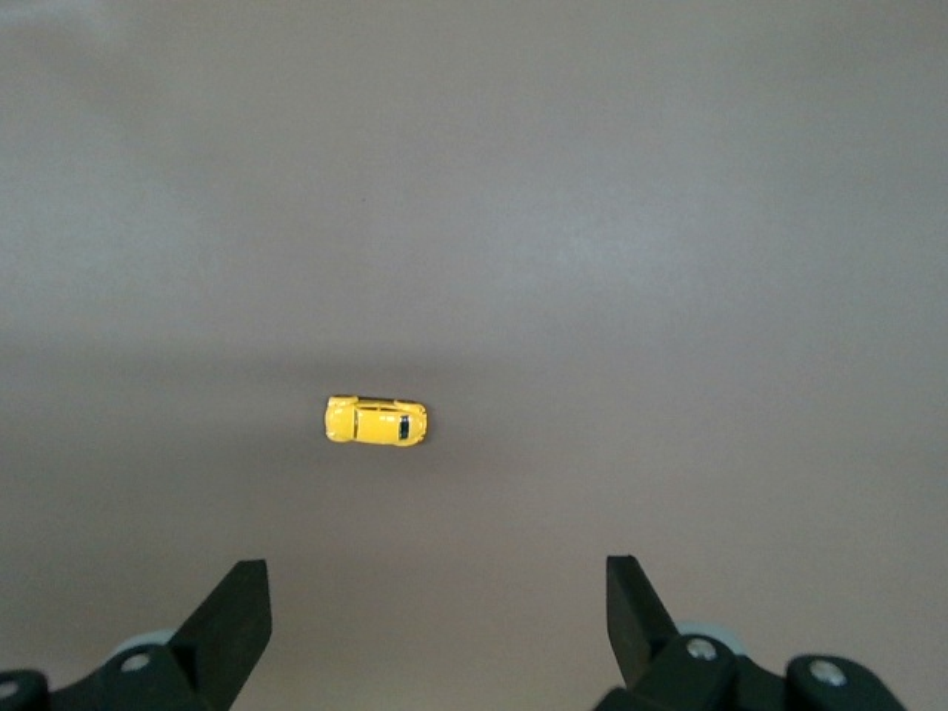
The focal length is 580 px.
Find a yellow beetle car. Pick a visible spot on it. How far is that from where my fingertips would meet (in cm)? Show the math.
Where the fingertips would meet: pixel (439, 566), depth ~ 16.4 cm
Yellow beetle car: pixel (371, 421), depth ~ 57.2 cm
Forward = object depth - fingertip depth = 57.2 - 16.4 = 40.8 cm
Right of the fingertips ~ -9.5 cm
Down from the fingertips ~ 0.4 cm
Straight-line distance = sqrt(forward**2 + right**2 + down**2) = sqrt(40.8**2 + (-9.5)**2 + 0.4**2) = 41.9 cm
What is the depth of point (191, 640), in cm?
11.4
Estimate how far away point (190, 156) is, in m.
0.593
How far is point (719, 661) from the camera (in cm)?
10.0
